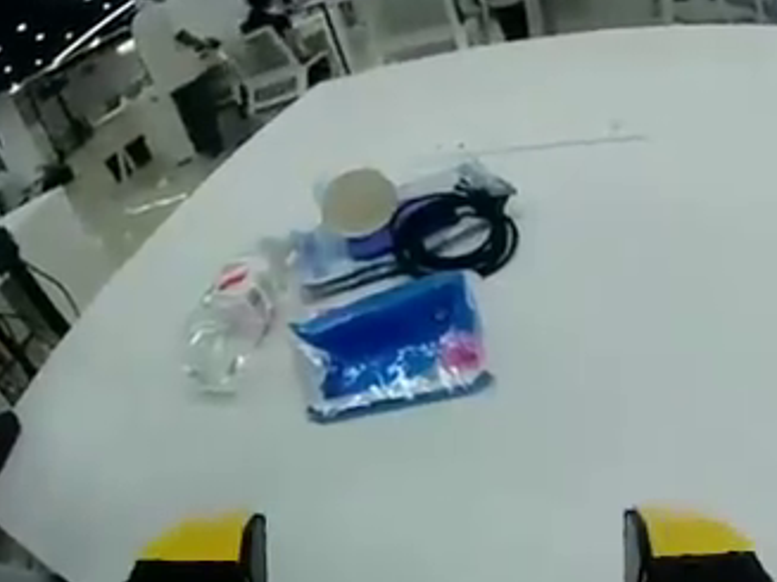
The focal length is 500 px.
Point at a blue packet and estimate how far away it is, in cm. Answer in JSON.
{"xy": [402, 348], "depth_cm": 34.5}
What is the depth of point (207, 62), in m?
3.095
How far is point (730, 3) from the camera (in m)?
1.961
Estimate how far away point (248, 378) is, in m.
0.387
